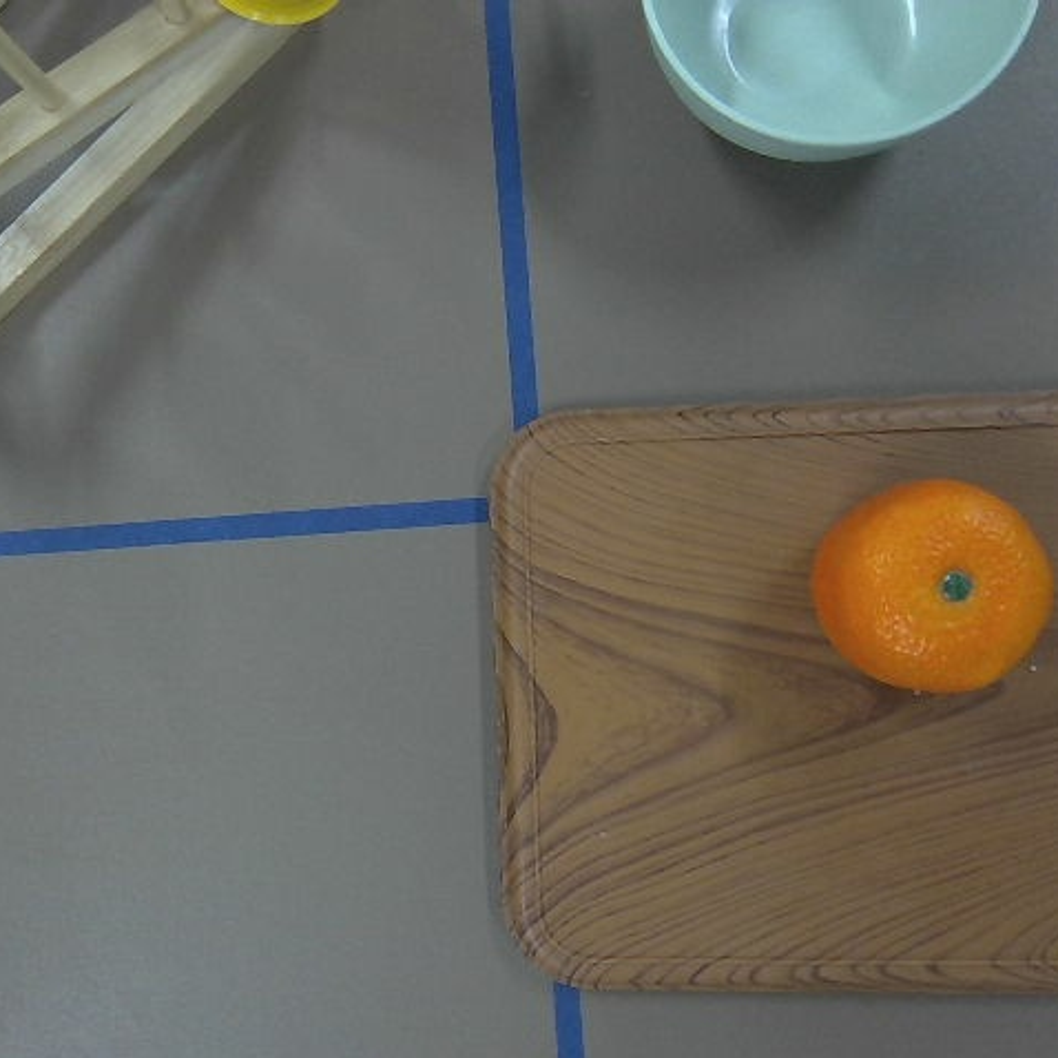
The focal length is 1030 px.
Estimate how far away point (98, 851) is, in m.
0.412
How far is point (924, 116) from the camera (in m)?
0.351
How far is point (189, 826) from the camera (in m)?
0.409
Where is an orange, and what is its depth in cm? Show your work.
Position in the image: (935, 585)
Endpoints: (932, 481), (932, 691)
Size in the image = 691 - 481 = 210 px
True size ~ 6.8 cm
Depth = focal length * true size / size in the image = 1030 * 6.8 / 210 = 33.4 cm
